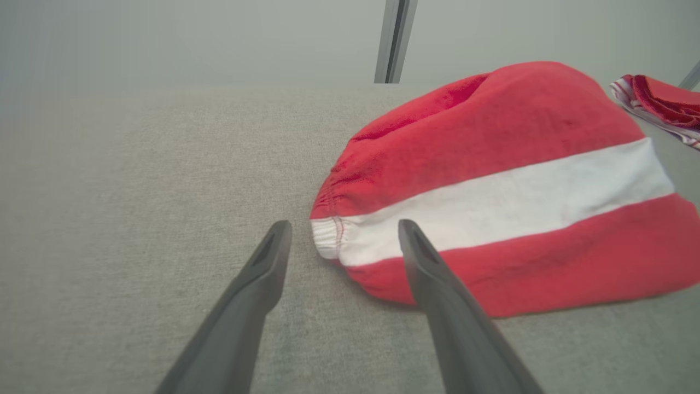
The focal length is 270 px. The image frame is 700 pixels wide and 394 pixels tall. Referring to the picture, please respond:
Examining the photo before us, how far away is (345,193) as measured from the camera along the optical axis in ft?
0.42

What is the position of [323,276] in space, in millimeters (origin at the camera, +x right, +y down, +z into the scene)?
(-15, 34, 139)

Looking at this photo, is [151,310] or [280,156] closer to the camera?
[151,310]

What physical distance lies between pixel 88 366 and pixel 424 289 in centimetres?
14.0

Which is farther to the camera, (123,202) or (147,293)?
(123,202)

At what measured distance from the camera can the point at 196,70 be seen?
0.57 m

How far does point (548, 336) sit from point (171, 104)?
0.36 meters

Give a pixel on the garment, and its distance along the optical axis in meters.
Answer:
(491, 163), 0.142 meters

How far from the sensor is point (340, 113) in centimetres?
27.0

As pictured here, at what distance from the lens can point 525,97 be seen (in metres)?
0.14

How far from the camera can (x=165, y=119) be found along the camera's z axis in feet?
0.80

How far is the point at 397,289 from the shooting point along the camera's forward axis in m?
0.12

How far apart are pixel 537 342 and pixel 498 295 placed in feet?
0.10

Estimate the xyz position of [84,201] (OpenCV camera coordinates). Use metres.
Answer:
(-0.170, -0.006, 0.163)

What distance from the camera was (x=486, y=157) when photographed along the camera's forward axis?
140 mm

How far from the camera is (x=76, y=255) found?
136mm

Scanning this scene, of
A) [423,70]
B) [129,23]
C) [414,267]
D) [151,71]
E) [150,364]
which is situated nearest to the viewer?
[414,267]

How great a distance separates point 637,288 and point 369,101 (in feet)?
0.88
